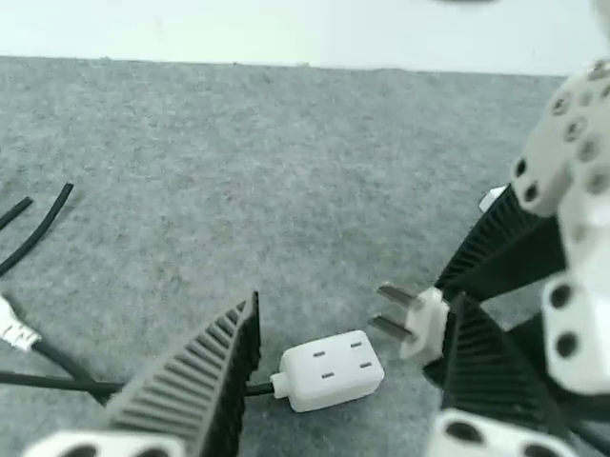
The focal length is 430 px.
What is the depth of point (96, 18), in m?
0.383
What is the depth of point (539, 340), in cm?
10.2
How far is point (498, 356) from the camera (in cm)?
9.6
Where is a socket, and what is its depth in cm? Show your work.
Pixel: (329, 369)
Endpoints: (272, 387), (378, 357)
Size in pixels = √((378 - 272)² + (387 - 357)²) = 110 px
Actual size ≈ 5.6 cm
Distance = focal length × actual size / size in pixels = 430 × 5.6 / 110 = 21.9 cm
